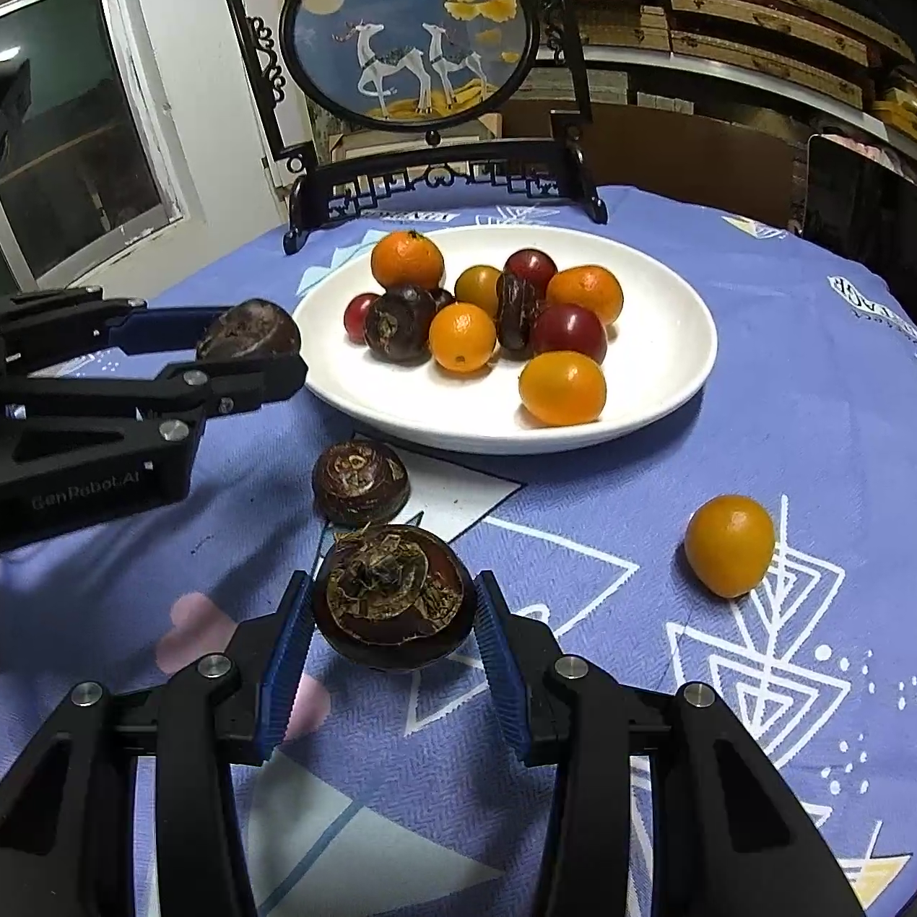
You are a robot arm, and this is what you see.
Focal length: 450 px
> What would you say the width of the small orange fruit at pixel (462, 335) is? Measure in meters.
~0.034 meters.
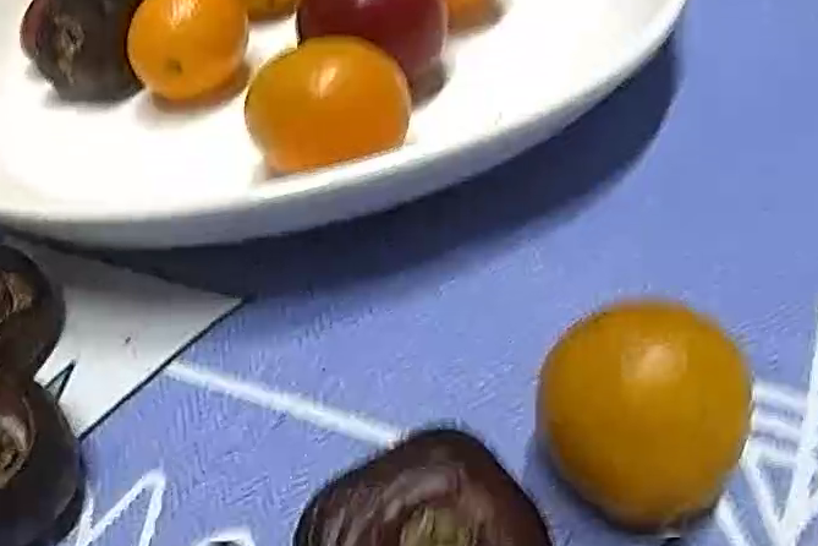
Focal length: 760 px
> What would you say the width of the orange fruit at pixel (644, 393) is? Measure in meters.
~0.035 meters.
